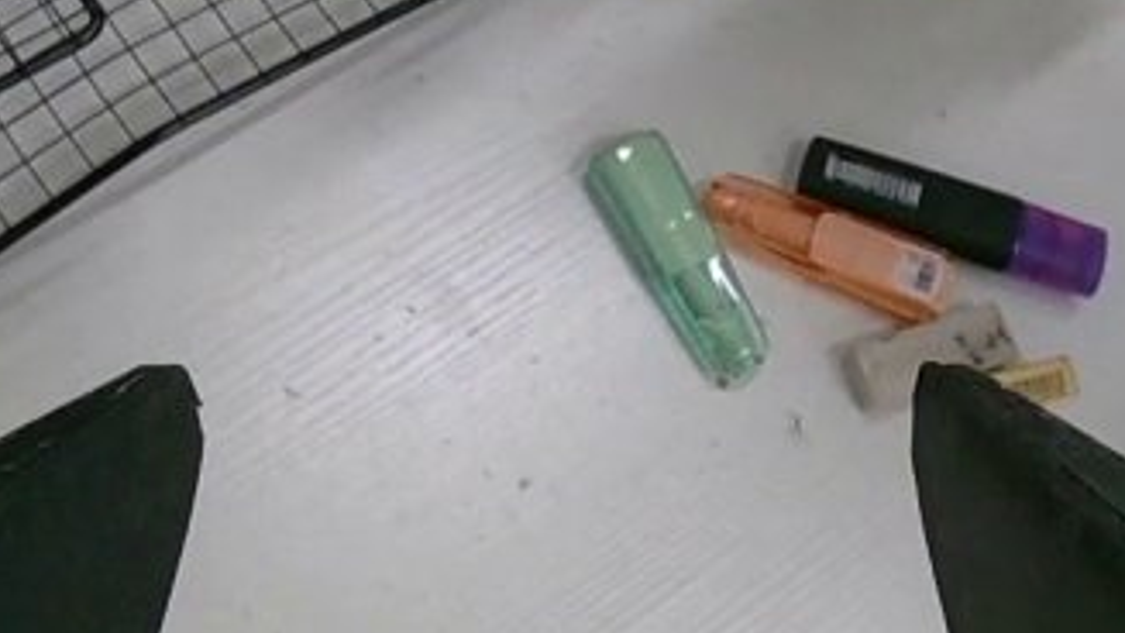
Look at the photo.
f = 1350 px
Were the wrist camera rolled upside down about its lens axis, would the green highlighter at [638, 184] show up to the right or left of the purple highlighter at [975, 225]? right
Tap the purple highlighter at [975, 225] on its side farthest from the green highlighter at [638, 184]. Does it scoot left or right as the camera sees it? left
